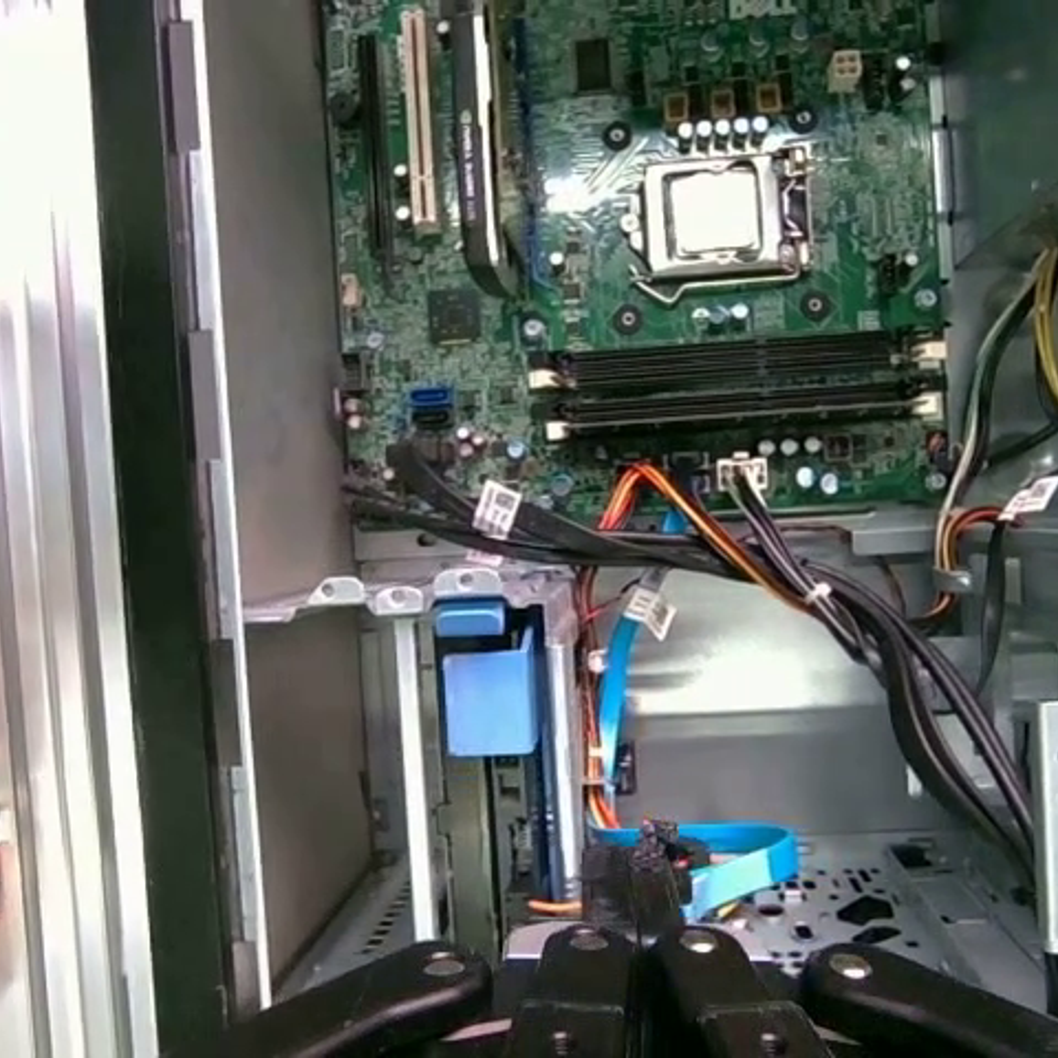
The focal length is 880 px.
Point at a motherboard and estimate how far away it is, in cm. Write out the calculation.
Pixel: (633, 221)
Edge pixels: (340, 264), (934, 244)
Size in pixels = √((934 − 340)² + (264 − 244)²) = 594 px
Real size ≈ 24.1 cm
Distance from the camera = focal length × real size / size in pixels = 880 × 24.1 / 594 = 35.7 cm
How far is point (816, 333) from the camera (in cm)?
34.4
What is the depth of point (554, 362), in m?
0.342
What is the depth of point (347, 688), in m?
0.362
